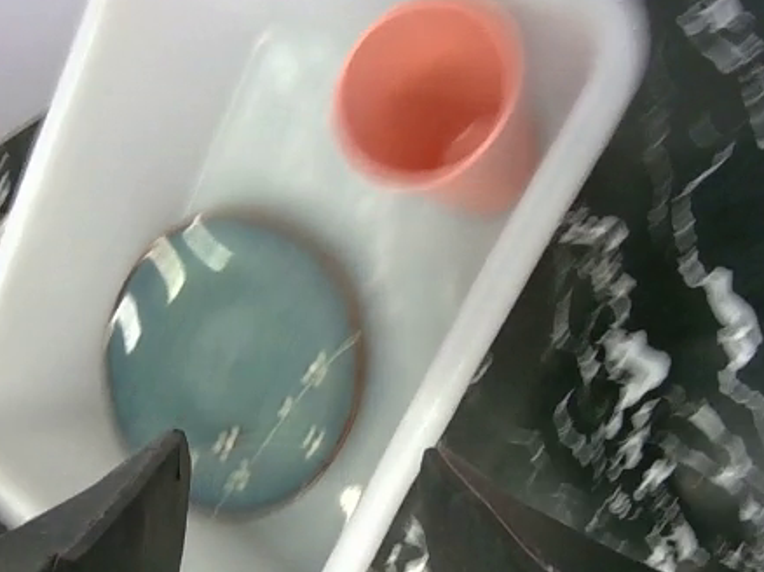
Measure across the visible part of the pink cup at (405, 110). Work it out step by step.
Actual size ≈ 8.7 cm
Endpoints: (335, 121), (523, 94)
Apparent size = √((523 - 335)² + (121 - 94)²) = 190 px
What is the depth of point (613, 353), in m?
0.392
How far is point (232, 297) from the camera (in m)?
0.485
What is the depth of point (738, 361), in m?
0.364
